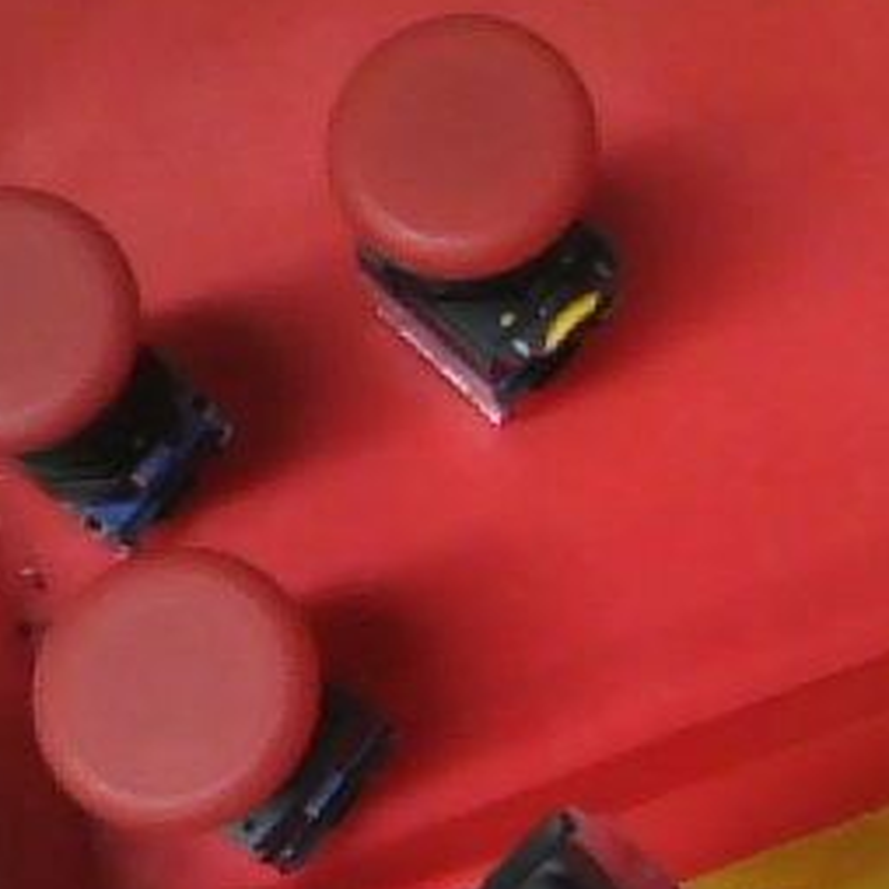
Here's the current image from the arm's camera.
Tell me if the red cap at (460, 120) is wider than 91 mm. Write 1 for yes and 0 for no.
0
